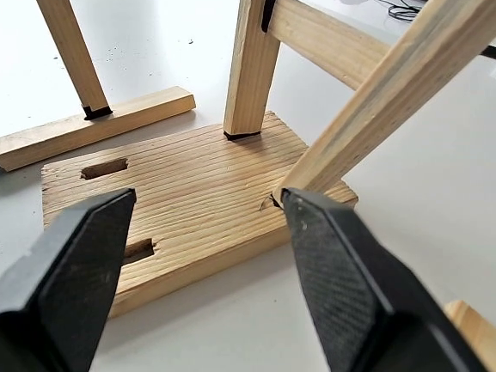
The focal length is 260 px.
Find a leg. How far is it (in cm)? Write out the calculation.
Position in the image: (255, 47)
Endpoints: (235, 44), (277, 51)
Size in the image = √((277 − 235)² + (51 − 44)²) = 43 px
Actual size ≈ 3.5 cm
Depth = focal length × actual size ÷ size in the image = 260 × 3.5 ÷ 43 = 21.2 cm
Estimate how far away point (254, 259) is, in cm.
19.8
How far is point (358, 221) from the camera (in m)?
0.070
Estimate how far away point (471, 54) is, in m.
0.100
